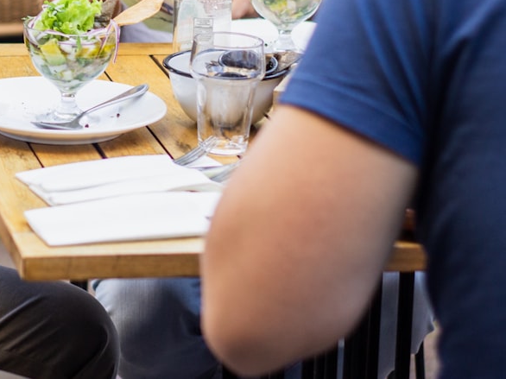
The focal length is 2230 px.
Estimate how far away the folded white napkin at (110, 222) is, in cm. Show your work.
Endpoints: (28, 224), (214, 210)
True size ≈ 19.5 cm
Size in pixels = √((214 - 28)² + (224 - 210)²) = 187 px
Depth = focal length × true size / size in pixels = 2230 × 19.5 / 187 = 232.5 cm
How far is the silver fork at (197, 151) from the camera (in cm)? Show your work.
Endpoints: (177, 164), (216, 139)
True size ≈ 5.2 cm
Size in pixels = √((216 - 177)² + (164 - 139)²) = 46 px
Depth = focal length × true size / size in pixels = 2230 × 5.2 / 46 = 252.1 cm
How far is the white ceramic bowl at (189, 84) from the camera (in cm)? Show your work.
Endpoints: (163, 65), (288, 70)
True size ≈ 14.8 cm
Size in pixels = √((288 - 163)² + (70 - 65)²) = 125 px
Depth = focal length × true size / size in pixels = 2230 × 14.8 / 125 = 264.0 cm
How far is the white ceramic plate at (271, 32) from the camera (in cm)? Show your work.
Endpoints: (230, 29), (312, 34)
True size ≈ 11.0 cm
Size in pixels = √((312 - 230)² + (34 - 29)²) = 82 px
Depth = focal length × true size / size in pixels = 2230 × 11.0 / 82 = 299.1 cm
